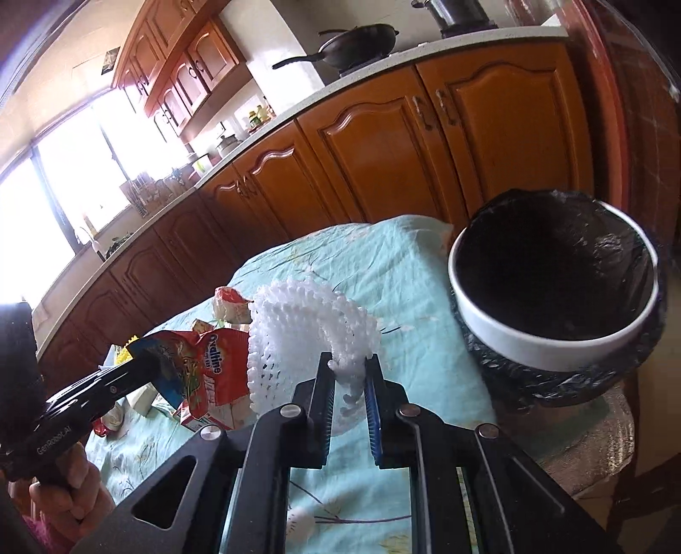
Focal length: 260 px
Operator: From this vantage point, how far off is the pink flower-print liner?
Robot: There isn't a pink flower-print liner in this view.
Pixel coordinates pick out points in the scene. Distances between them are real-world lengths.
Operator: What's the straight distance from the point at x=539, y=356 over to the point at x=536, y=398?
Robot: About 34mm, straight-line.
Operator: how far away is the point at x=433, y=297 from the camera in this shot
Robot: The point at x=433, y=297 sits about 232mm away.
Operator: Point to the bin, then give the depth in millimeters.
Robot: x=532, y=341, 126mm
